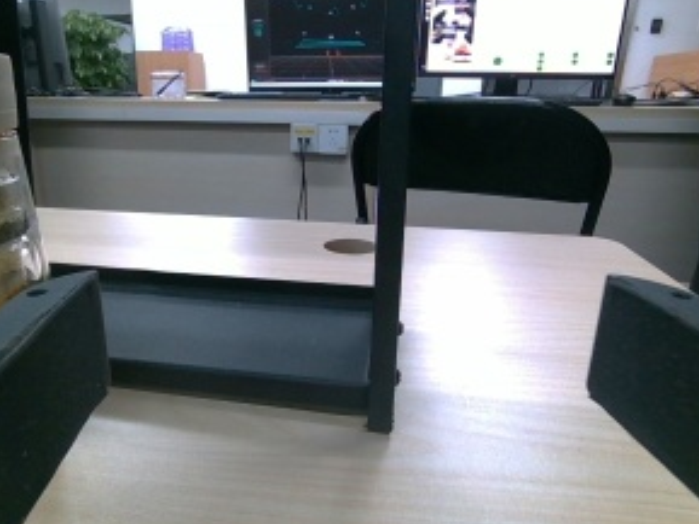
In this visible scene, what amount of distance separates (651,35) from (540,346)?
4286mm

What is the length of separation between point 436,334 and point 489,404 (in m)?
0.085

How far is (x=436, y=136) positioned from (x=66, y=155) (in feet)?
4.352

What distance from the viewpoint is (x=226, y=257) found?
48.8 centimetres

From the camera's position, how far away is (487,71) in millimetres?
1760

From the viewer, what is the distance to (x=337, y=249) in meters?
0.522

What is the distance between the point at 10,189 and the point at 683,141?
1709 millimetres

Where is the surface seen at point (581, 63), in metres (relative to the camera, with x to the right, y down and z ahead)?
(0.715, -0.616, 1.713)

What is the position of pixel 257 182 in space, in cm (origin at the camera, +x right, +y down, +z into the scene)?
(-29.6, -25.5, 167.3)

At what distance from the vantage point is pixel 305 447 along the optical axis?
23.9 centimetres

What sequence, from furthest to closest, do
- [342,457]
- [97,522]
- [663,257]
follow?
[663,257]
[342,457]
[97,522]

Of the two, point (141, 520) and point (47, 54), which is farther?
point (47, 54)

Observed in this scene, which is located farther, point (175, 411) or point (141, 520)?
point (175, 411)

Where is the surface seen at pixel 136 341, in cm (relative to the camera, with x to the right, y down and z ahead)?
(-12.6, 4.7, 30.3)

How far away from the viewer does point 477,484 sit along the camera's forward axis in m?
0.225

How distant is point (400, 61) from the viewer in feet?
0.675

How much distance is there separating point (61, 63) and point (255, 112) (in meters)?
1.053

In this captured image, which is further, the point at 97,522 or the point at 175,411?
the point at 175,411

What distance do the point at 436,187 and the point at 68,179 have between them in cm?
132.1

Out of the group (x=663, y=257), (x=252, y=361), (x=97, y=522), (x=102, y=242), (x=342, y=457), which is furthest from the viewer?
(x=663, y=257)

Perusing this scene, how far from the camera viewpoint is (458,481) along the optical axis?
0.225 m

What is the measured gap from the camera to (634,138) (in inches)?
60.18

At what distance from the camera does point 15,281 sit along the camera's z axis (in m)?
0.190
